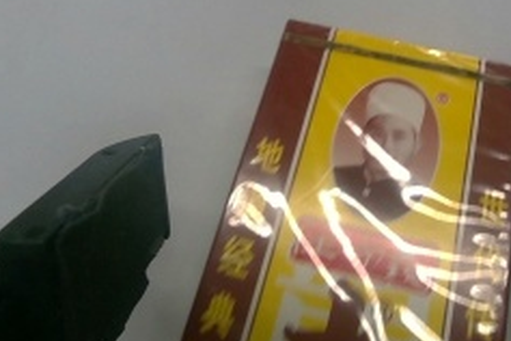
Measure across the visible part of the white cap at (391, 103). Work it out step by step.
True size ≈ 1.2 cm
Endpoints: (370, 98), (422, 110)
Size in the image = √((422 − 370)² + (110 − 98)²) = 53 px
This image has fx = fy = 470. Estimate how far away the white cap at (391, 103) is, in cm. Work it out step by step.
Distance = focal length × true size ÷ size in the image = 470 × 1.2 ÷ 53 = 10.6 cm
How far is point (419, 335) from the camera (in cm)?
8.5
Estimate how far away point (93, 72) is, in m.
0.135
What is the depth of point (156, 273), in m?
0.112
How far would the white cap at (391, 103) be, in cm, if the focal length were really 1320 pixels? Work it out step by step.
Distance = focal length × true size ÷ size in the image = 1320 × 1.2 ÷ 53 = 29.9 cm
